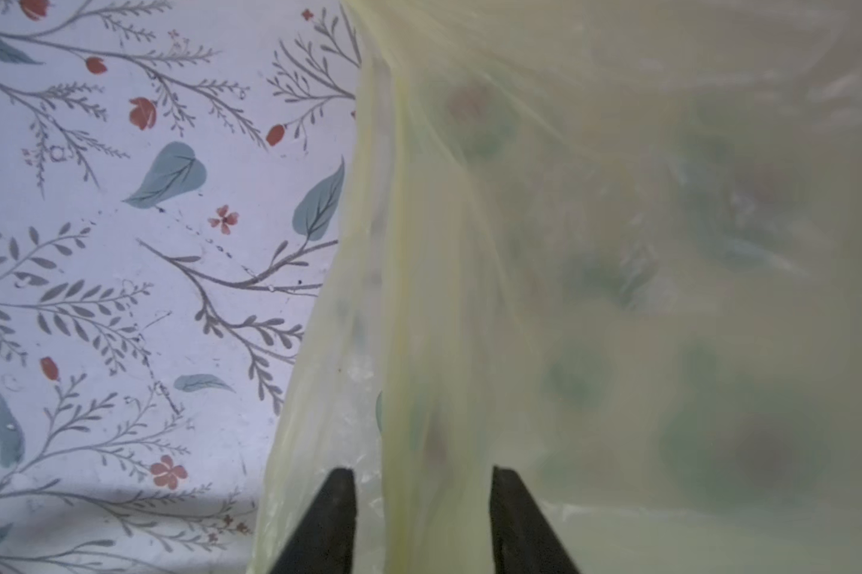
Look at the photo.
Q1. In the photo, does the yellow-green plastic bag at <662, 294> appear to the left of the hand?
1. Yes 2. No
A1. 2. No

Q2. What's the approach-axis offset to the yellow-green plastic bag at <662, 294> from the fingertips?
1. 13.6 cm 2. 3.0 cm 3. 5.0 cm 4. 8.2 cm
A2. 4. 8.2 cm

